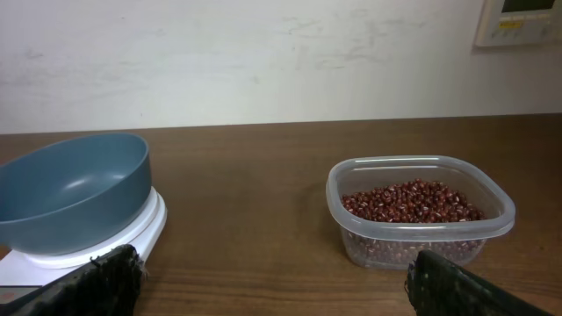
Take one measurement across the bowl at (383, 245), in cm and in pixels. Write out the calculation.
Real span ≈ 15.5 cm
Edges: (331, 212), (515, 212)
Span in pixels = 515 − 331 = 184 px
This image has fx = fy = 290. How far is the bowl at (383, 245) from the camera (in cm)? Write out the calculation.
Distance from the camera = focal length × real span ÷ span in pixels = 290 × 15.5 ÷ 184 = 24.4 cm
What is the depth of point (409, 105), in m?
0.590
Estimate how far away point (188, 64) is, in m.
0.573
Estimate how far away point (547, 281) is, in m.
0.263
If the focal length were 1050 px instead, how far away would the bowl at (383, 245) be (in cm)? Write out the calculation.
Distance from the camera = focal length × real span ÷ span in pixels = 1050 × 15.5 ÷ 184 = 88.5 cm
